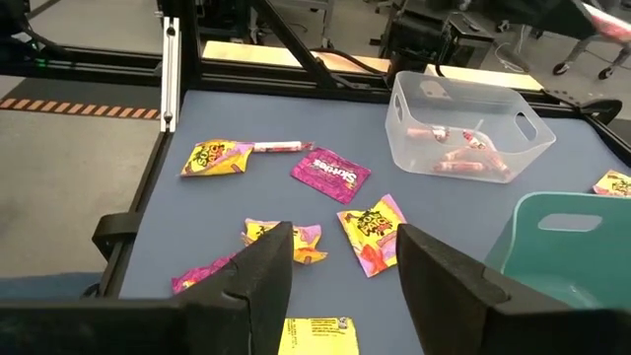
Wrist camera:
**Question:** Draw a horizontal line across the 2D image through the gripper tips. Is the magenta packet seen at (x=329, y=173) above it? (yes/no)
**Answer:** yes

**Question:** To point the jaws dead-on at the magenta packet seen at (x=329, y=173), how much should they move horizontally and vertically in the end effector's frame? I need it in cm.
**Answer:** right by 0.4 centimeters, then down by 7.9 centimeters

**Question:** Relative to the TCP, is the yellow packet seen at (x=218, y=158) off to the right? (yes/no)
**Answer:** no

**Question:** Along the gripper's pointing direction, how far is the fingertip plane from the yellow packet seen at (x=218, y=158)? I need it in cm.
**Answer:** around 26.7 centimeters

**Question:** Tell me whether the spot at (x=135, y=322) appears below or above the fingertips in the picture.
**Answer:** below

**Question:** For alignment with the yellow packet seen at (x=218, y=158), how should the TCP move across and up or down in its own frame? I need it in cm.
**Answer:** left by 12.8 centimeters, then down by 5.4 centimeters

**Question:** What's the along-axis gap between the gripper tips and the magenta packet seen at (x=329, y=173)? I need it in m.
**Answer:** around 0.284 meters

